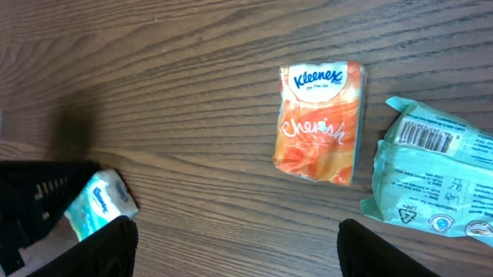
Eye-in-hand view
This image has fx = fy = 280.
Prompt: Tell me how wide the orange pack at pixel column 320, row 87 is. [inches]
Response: 2.0 in

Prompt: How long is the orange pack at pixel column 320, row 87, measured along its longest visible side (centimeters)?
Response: 7.4 cm

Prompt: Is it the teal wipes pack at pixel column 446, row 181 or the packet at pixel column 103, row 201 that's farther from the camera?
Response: the packet

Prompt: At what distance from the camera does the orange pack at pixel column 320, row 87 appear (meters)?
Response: 0.168 m

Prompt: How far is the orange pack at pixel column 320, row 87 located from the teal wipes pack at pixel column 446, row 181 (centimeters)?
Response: 8.6 cm

